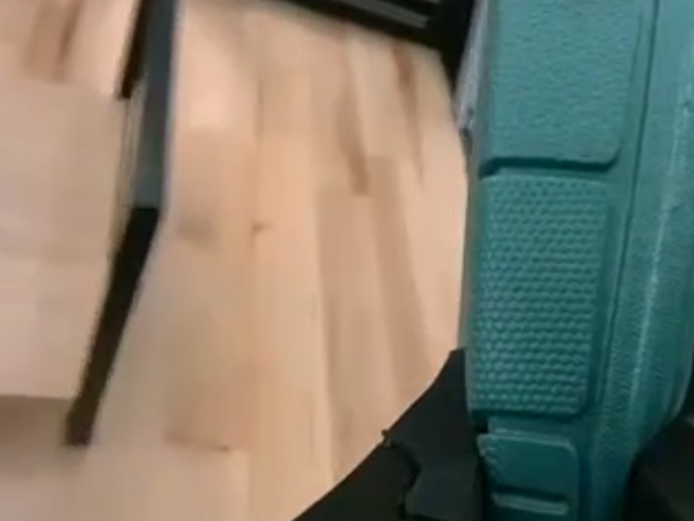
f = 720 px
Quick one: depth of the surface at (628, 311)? 7.1 centimetres
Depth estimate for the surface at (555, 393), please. 7.2 centimetres
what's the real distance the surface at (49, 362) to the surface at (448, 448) 30.9 centimetres
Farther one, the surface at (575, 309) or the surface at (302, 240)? The surface at (302, 240)
